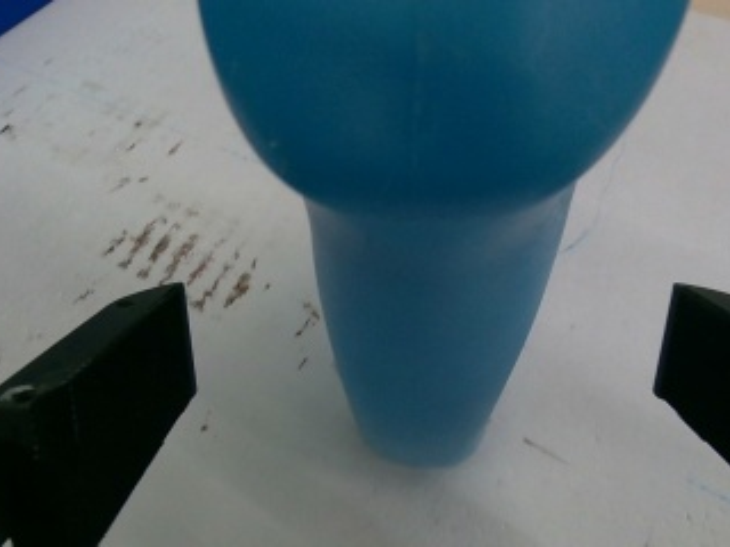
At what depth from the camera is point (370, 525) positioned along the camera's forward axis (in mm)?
158

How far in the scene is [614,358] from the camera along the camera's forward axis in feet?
0.583

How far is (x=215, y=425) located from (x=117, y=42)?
0.255 meters

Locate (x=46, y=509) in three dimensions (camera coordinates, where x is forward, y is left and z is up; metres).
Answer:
(0.062, 0.039, -0.029)

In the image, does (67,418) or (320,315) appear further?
(320,315)

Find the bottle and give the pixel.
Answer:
[432, 283]

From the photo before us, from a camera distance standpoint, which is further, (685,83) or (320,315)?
(685,83)

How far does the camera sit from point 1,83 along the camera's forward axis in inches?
11.64

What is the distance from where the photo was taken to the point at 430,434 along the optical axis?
120 mm

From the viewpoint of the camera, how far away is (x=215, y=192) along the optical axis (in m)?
0.236

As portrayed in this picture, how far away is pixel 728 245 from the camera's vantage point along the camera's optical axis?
197mm

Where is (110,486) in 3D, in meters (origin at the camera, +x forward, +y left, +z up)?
(0.071, 0.037, -0.031)

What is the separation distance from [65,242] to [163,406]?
0.182 metres

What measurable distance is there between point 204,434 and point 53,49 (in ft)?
0.894

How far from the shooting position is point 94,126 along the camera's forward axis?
26.8cm

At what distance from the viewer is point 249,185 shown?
23.7 centimetres

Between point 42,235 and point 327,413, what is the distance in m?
0.162

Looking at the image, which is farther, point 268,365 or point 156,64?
point 156,64
